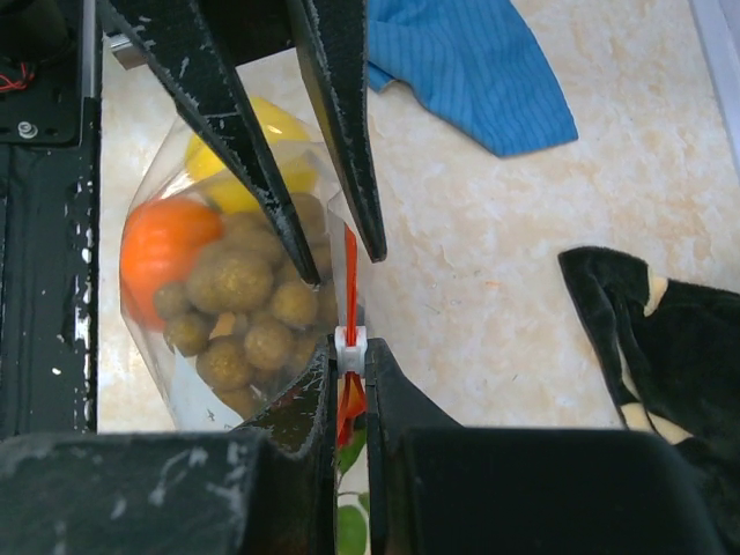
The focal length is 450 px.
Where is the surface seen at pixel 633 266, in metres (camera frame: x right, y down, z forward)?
(0.264, -0.015, 0.451)

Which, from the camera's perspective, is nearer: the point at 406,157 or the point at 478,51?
the point at 406,157

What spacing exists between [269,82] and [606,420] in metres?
0.466

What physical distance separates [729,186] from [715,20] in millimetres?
238

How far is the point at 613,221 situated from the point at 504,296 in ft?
0.534

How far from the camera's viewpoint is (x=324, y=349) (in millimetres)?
126

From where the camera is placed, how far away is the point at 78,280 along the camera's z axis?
1.204 ft

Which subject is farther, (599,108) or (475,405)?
(599,108)

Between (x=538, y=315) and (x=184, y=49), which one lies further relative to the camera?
(x=538, y=315)

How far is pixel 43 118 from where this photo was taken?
381 millimetres

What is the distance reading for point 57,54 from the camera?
39.2 cm

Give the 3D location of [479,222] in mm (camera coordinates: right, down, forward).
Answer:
(110, -59, 456)

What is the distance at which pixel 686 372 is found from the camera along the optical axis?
38.6 centimetres

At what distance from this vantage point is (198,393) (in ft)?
0.674

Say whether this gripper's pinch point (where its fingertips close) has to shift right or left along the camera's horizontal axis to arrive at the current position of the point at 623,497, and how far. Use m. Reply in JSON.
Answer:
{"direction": "right", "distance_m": 0.021}

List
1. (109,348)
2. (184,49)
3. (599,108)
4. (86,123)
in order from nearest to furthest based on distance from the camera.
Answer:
1. (184,49)
2. (109,348)
3. (86,123)
4. (599,108)

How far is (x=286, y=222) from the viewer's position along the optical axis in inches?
4.96

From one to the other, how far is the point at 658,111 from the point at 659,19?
0.138 meters

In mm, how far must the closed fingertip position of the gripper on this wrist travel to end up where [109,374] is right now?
298

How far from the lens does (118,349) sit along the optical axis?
14.32 inches

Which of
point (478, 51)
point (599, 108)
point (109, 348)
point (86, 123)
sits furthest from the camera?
point (599, 108)

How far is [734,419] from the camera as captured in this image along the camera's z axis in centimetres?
35.4

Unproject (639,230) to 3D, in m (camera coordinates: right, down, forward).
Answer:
(0.298, -0.056, 0.496)

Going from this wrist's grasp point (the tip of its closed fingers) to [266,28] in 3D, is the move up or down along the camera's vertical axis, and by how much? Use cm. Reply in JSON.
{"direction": "up", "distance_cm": 10.0}

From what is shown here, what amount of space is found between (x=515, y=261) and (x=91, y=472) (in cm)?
45.6

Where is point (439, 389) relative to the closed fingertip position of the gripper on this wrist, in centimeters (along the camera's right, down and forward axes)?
(6.7, 7.8, 26.3)

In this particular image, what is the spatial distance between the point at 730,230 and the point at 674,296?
153mm
